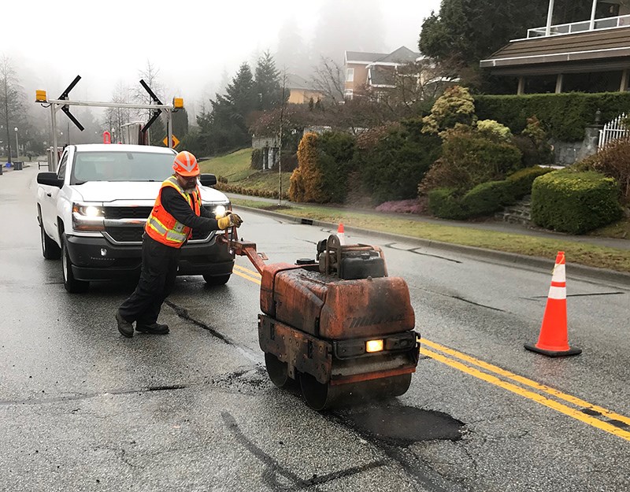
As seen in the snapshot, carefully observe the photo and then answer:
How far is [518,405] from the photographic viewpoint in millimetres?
4289

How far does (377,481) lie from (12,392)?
9.42 feet

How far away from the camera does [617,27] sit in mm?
26125

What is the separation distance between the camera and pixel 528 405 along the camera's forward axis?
431 cm

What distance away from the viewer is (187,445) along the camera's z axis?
3582 mm

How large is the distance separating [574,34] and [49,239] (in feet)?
87.5

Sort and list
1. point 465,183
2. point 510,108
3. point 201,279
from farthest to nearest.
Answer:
point 510,108 → point 465,183 → point 201,279

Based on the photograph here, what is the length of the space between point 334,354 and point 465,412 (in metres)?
1.15

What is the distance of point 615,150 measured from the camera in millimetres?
15508

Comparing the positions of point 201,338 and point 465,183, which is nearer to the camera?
point 201,338

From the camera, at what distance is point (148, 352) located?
17.7 ft

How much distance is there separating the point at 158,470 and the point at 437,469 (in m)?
1.58

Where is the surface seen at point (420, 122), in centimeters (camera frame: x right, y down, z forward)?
(436, -509, 2402)

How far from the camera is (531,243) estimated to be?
1263 cm

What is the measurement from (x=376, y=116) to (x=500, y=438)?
89.0 ft

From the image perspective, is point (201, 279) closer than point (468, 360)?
No

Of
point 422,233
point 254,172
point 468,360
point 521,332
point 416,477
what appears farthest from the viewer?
point 254,172

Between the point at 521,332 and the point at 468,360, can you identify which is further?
the point at 521,332

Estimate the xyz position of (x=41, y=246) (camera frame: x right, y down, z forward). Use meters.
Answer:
(-5.45, 0.00, 11.62)

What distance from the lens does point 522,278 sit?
9.74 metres

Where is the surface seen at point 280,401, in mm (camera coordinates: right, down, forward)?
(-251, 1142, 4273)

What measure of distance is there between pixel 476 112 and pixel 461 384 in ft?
76.0

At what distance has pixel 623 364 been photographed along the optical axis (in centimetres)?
533
